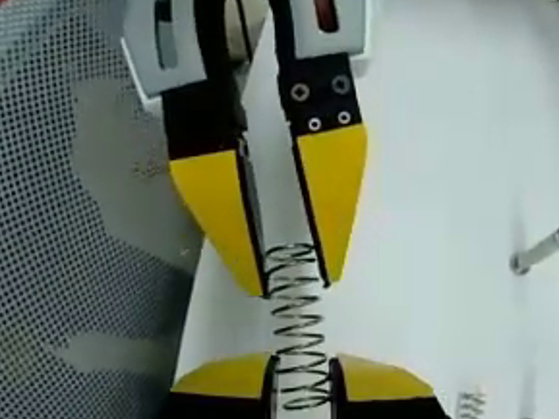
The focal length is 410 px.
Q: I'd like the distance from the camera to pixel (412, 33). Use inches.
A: About 14in.
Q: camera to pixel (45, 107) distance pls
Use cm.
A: Approximately 19cm.
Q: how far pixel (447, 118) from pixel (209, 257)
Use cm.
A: My estimate is 21cm.
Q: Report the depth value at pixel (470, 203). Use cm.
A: About 27cm from the camera.
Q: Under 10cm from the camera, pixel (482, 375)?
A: No.
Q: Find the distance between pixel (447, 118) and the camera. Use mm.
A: It's roughly 303mm from the lens.
